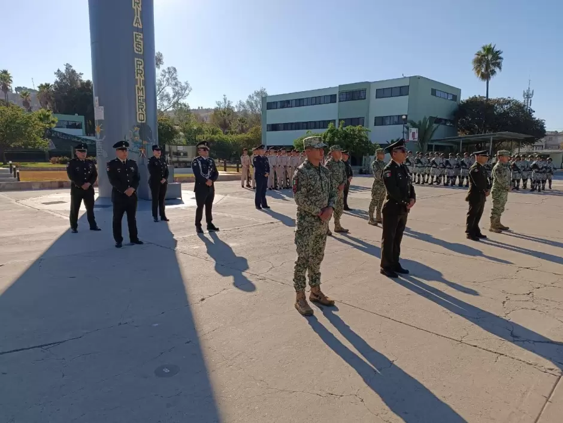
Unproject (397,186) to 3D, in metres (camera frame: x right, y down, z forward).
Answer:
(1.60, -0.34, 5.22)

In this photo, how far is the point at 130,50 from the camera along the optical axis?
11773 millimetres

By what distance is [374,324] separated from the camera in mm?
3793

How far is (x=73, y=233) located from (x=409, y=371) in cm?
721

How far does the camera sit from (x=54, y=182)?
53.5 feet

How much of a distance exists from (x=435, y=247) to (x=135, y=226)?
5569 millimetres

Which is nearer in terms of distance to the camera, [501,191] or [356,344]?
[356,344]

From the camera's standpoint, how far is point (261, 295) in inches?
179

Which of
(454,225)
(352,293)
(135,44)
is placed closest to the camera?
(352,293)

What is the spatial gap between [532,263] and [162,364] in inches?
227

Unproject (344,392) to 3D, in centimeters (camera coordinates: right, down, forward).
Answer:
(45, 129, 271)

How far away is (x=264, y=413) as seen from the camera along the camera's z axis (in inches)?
97.4

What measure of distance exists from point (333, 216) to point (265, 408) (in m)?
6.29

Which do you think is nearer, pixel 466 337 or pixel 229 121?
pixel 466 337

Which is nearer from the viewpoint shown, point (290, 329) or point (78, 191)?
point (290, 329)

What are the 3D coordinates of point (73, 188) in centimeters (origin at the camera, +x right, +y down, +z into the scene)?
(-437, -48, 798)

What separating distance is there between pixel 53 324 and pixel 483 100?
4956 cm

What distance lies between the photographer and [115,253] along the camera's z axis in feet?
20.8

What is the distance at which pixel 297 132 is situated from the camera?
1943 inches

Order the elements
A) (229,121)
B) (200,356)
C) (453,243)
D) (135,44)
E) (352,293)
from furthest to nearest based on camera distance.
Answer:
(229,121)
(135,44)
(453,243)
(352,293)
(200,356)

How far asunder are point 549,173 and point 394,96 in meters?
25.0

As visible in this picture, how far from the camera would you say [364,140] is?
29.2 m

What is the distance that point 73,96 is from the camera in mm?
65188
